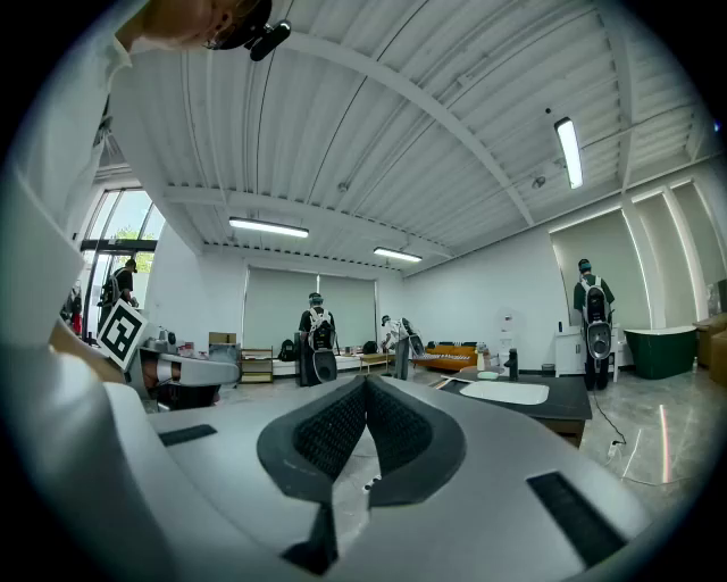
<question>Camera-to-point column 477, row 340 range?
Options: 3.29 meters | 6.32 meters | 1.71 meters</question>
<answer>3.29 meters</answer>
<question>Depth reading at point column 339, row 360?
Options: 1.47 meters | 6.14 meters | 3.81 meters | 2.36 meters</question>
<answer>3.81 meters</answer>
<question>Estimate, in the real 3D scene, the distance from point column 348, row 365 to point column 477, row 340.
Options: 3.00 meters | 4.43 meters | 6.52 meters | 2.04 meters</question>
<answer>3.00 meters</answer>
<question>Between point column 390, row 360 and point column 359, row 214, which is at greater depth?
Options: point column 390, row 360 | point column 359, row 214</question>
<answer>point column 390, row 360</answer>
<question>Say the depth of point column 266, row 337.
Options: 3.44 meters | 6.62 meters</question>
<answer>3.44 meters</answer>
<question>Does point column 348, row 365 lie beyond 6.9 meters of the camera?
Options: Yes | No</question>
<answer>No</answer>
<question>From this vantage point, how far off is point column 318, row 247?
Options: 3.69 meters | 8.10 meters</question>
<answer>3.69 meters</answer>
